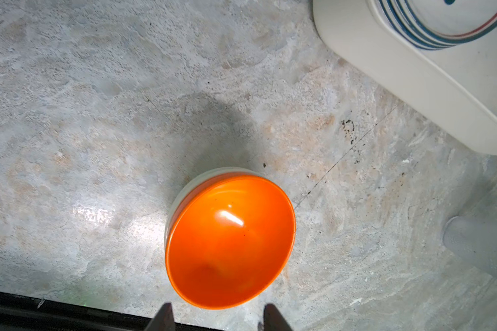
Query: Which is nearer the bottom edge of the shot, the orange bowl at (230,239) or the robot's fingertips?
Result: The robot's fingertips.
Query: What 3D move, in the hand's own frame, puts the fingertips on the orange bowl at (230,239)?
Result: Right: 0.5in, down: 1.7in, forward: 3.9in.
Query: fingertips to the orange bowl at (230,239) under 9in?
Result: Yes.
